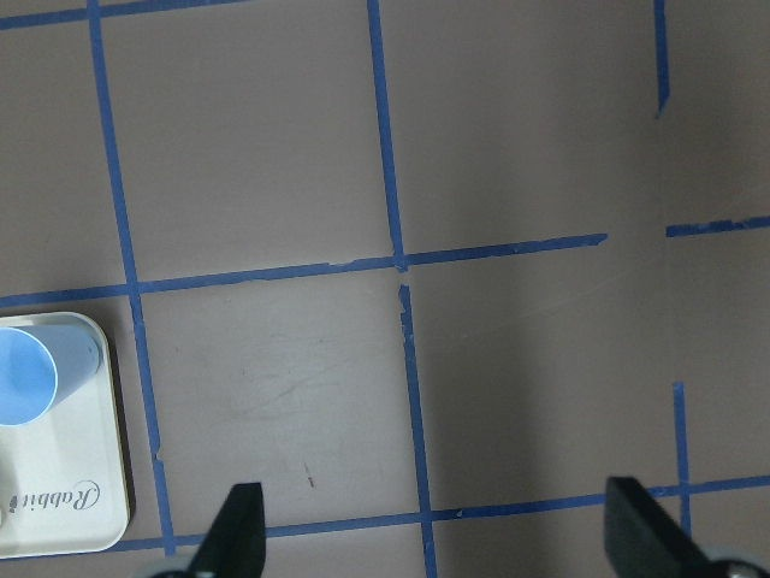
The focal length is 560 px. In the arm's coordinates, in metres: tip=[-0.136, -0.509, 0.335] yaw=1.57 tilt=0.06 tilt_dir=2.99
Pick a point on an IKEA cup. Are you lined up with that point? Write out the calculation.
IKEA cup: pixel (39, 385)
Spot straight below the gripper: (402, 336)
Gap right in the image ≈ -0.298 m
Gap up in the image ≈ -0.028 m
Image right, in the arm's axes = (cos(yaw), sin(yaw)) = (cos(1.57), sin(1.57)) = (0.001, 1.000)
Image up, in the arm's axes = (-sin(yaw), cos(yaw)) = (-1.000, 0.001)
Move = gap right × image right + gap up × image up = -0.298 × (0.001, 1.000) + (-0.028) × (-1.000, 0.001) = (0.028, -0.298) m
New position = tip + move = (-0.136, -0.509) + (0.028, -0.298) = (-0.108, -0.807) m
Length of the move = √(0.028² + (-0.298)²) = 0.299 m
Lined up (within 0.02 m)? 0.299 ≥ 0.02, so no
